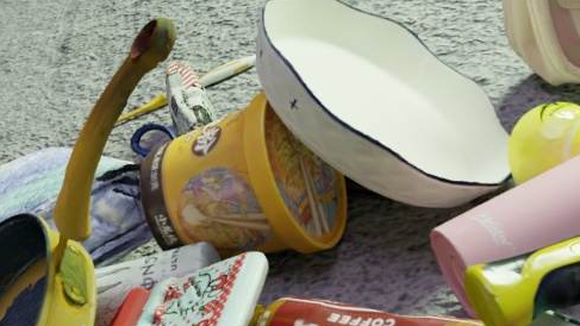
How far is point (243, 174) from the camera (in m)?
0.73
